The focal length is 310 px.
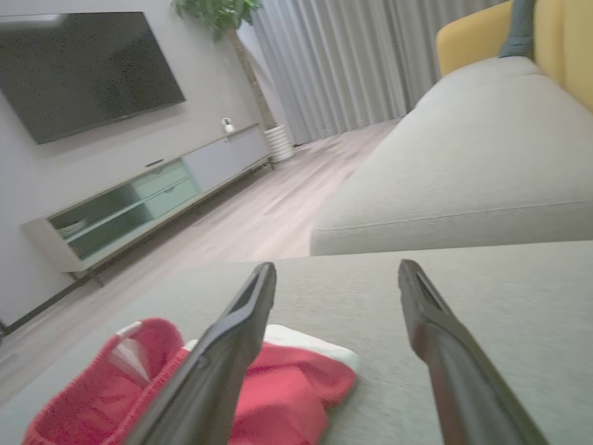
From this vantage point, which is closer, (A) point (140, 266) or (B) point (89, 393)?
(B) point (89, 393)

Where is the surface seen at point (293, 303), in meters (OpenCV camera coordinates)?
(-0.004, 0.086, 0.318)

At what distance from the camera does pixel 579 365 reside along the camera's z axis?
0.140m

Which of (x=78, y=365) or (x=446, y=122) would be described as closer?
(x=78, y=365)

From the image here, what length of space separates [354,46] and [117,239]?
2999mm

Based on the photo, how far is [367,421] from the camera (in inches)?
6.51

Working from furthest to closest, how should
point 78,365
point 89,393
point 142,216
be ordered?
point 142,216 → point 78,365 → point 89,393

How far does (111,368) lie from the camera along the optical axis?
207mm

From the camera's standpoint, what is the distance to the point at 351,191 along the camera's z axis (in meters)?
0.633

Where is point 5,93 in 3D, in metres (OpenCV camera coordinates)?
(-1.684, -0.745, 1.928)

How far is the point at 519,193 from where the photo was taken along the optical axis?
0.397 meters

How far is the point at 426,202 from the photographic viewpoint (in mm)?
480

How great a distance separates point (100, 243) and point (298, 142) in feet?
9.442

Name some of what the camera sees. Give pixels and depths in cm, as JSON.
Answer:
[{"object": "TV", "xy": [71, 72], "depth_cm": 222.4}, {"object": "garment", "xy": [284, 383], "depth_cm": 17.2}, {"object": "low cabinet", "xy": [142, 203], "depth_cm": 222.2}]

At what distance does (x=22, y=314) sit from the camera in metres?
1.869

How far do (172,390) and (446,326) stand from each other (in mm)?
65

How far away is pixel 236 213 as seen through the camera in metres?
2.272

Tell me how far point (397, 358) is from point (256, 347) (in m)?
0.151
